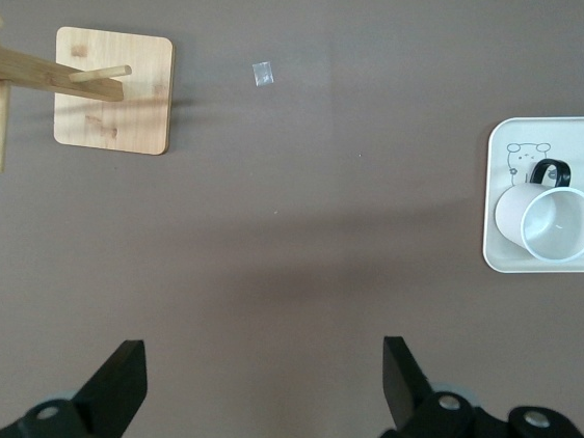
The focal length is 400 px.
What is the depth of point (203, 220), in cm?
58.5
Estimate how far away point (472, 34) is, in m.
0.536
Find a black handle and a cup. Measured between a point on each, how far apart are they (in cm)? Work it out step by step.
Black handle: at (541, 167), depth ≈ 53.3 cm
Cup: at (553, 222), depth ≈ 56.9 cm
Offset in the image plane ≈ 8.5 cm
Depth offset = 56.9 - 53.3 = 3.6 cm
Distance = √(offset in the image plane² + depth offset²) = √(8.5² + 3.6²) = 9.2 cm
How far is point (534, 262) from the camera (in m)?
0.575
